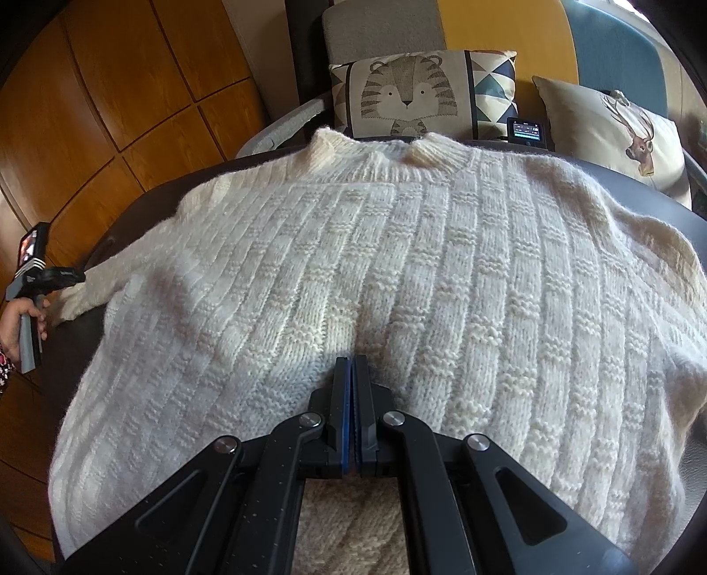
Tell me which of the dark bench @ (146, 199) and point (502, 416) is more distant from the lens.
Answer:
the dark bench @ (146, 199)
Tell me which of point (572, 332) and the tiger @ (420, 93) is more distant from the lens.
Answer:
the tiger @ (420, 93)
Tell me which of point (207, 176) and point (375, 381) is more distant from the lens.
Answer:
point (207, 176)
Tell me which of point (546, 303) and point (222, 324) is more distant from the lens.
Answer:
point (222, 324)
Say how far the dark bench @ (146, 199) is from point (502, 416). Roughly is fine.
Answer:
approx. 874 mm
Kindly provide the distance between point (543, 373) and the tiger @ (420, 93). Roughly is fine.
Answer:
approx. 672 mm
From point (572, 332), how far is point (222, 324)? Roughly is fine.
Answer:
approx. 196 mm
